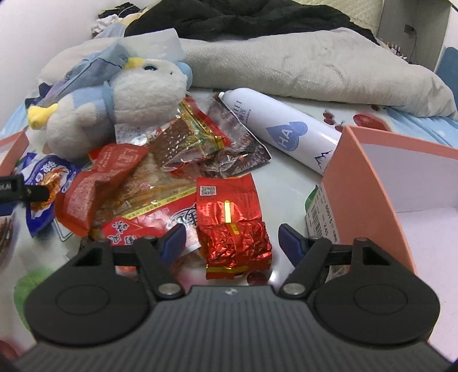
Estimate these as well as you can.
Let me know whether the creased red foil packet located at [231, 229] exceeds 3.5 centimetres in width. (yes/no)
yes
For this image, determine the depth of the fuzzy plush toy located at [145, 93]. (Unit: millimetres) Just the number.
238
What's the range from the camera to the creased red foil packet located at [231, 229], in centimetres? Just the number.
16.0
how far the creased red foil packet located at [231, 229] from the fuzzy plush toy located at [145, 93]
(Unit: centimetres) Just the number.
19.8
